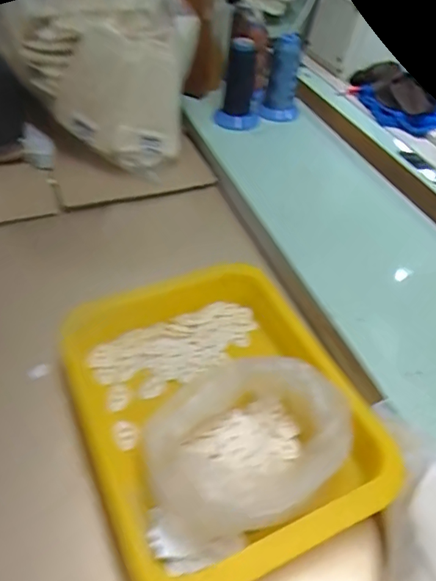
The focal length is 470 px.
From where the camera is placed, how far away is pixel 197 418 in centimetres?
36.5

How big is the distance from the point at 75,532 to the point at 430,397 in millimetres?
372

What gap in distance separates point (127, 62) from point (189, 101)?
15.5 centimetres

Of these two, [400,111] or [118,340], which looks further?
[400,111]

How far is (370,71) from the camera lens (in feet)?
2.525

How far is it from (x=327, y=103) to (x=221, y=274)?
41.9 centimetres

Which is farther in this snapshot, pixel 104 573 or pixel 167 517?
pixel 104 573

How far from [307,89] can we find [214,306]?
17.74 inches

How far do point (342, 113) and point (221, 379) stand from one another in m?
0.507

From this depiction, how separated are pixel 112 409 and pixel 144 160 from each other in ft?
1.157

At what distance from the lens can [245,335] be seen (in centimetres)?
45.3

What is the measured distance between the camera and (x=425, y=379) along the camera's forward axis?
39.2 centimetres

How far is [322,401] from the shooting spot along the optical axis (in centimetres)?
35.4

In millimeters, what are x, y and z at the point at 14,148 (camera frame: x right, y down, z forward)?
(-274, -191, 642)

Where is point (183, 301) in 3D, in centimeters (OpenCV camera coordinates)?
(-3.3, 1.1, 44.9)

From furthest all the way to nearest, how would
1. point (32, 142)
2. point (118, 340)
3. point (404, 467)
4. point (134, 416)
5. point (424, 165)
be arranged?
point (32, 142) → point (424, 165) → point (118, 340) → point (134, 416) → point (404, 467)

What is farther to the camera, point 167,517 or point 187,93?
point 187,93

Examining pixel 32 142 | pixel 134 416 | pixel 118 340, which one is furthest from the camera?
pixel 32 142

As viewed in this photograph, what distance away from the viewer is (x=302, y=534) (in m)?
0.300

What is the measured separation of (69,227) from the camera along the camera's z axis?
0.581m

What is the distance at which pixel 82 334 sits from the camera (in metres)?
0.411

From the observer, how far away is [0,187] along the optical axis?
625mm

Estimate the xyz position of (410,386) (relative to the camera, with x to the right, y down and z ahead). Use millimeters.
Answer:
(158, 79, 385)
